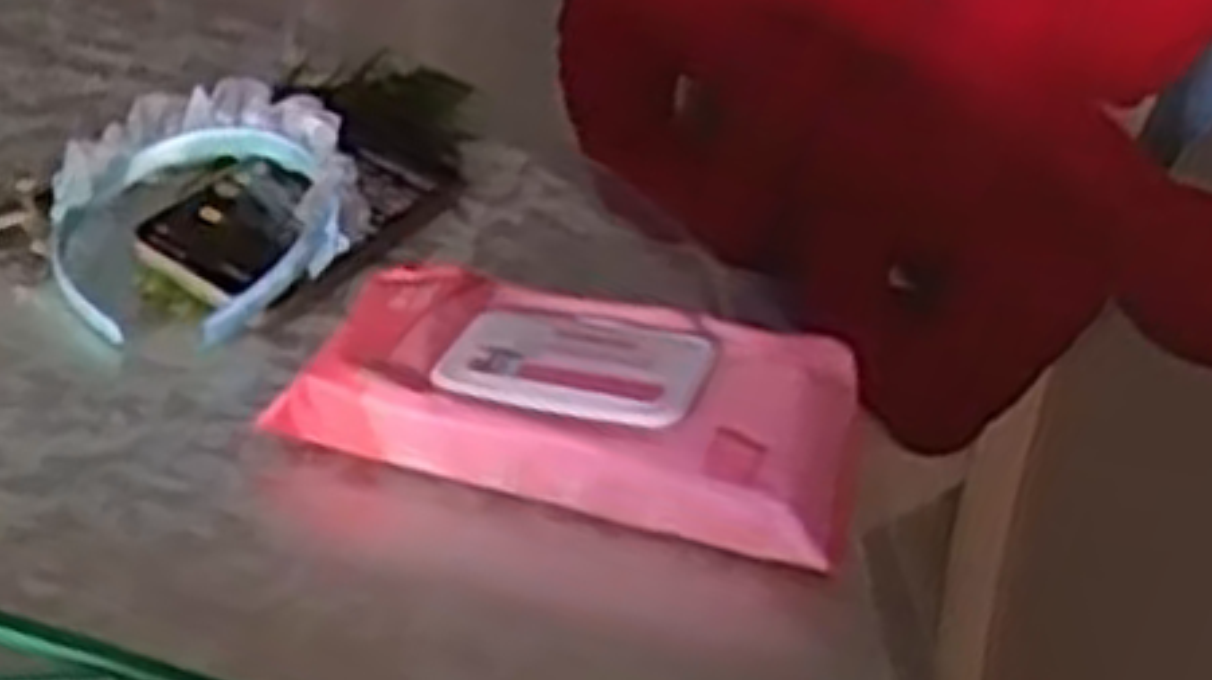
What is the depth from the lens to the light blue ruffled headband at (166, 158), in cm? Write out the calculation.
Edges: (46, 214), (366, 214)
True size parallel to the image plane: about 13.5 cm
Size in pixels = 366 - 46 = 320 px
Focal length: about 1830 px
Depth = focal length * true size / size in pixels = 1830 * 13.5 / 320 = 77.2 cm
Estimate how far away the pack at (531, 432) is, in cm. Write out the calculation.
Edges: (314, 352), (851, 485)
True size parallel to the image plane: about 20.4 cm
Size in pixels = sqrt((851 - 314)^2 + (485 - 352)^2) = 553 px
Depth = focal length * true size / size in pixels = 1830 * 20.4 / 553 = 67.5 cm
